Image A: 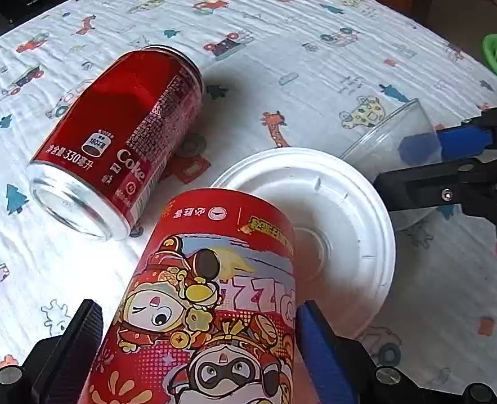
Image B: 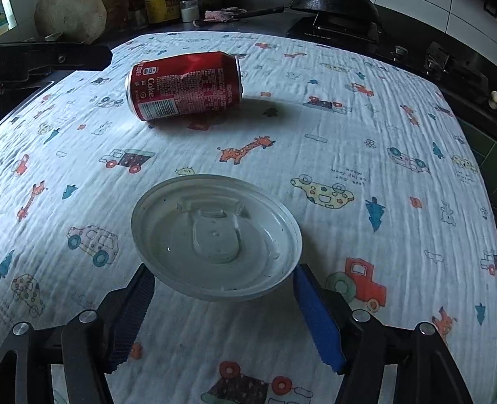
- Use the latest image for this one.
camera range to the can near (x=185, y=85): 20.6 centimeters.
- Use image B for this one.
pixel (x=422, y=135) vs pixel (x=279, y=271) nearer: Pixel (x=279, y=271).
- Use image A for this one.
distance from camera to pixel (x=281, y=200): 16.8 centimeters.
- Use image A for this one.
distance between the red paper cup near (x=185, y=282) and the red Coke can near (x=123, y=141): 8.4 centimeters.
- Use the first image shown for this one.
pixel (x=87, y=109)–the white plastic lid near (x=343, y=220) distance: 13.6 centimeters.
